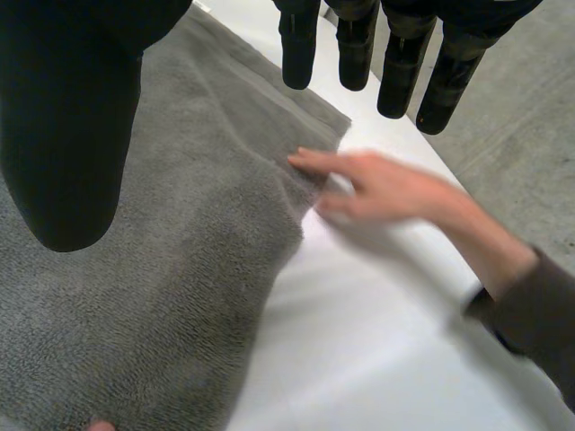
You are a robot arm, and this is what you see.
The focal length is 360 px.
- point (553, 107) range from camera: 57.0 centimetres.
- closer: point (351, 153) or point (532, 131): Point (351, 153).
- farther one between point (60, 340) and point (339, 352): Point (339, 352).
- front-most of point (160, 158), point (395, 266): Point (160, 158).
